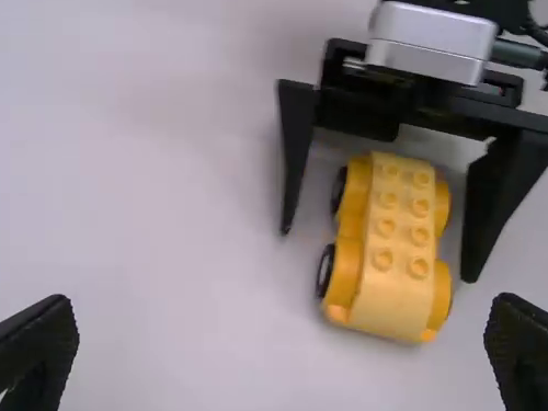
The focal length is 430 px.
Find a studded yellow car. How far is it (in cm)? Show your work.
Location: (395, 240)
Edge pixels: (374, 335), (413, 159)
Size in pixels = √((413 - 374)² + (335 - 159)²) = 180 px
Real size ≈ 9.0 cm
Distance from the camera = focal length × real size / size in pixels = 430 × 9.0 / 180 = 21.5 cm
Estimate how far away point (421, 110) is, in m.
0.209
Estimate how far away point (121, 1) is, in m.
0.325
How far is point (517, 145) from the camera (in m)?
0.201
